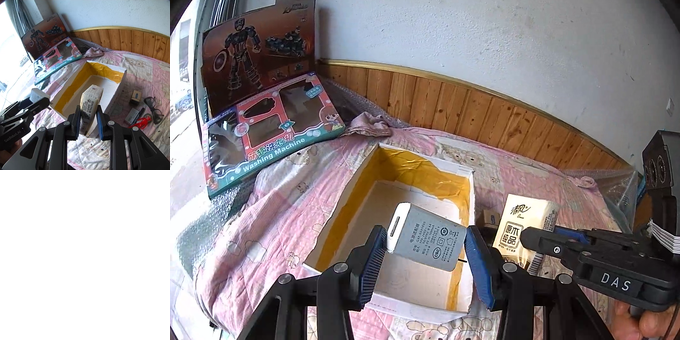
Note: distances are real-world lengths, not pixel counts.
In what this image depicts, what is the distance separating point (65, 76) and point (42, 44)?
1.503 ft

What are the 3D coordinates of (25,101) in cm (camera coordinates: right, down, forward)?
(-13.5, 3.7, 14.5)

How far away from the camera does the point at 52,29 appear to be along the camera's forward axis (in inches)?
24.05

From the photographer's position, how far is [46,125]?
0.38 meters

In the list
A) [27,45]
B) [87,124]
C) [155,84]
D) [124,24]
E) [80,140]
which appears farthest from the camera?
[27,45]

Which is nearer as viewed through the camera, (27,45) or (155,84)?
(155,84)

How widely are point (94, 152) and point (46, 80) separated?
0.60m

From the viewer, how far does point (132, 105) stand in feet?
1.05

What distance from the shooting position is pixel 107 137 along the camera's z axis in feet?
0.21

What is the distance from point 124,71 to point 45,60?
67.4 centimetres

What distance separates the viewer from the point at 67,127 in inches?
2.89

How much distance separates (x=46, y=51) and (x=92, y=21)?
524mm

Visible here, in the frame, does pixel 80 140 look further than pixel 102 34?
No

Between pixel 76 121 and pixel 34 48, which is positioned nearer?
pixel 76 121

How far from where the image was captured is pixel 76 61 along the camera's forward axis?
629 mm

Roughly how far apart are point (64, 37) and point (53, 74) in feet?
1.33

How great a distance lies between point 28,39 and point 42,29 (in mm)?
172

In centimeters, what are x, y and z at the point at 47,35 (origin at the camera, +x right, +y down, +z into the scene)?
(-37.9, -49.1, 63.0)

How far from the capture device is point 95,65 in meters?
0.42

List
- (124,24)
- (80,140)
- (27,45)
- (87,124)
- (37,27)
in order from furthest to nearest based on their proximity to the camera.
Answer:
(27,45) > (37,27) > (124,24) > (80,140) > (87,124)

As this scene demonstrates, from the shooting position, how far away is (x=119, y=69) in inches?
13.31

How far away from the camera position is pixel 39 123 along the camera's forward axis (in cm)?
40.4

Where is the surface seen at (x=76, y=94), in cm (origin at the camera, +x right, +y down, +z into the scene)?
(-4.8, 5.8, 46.2)
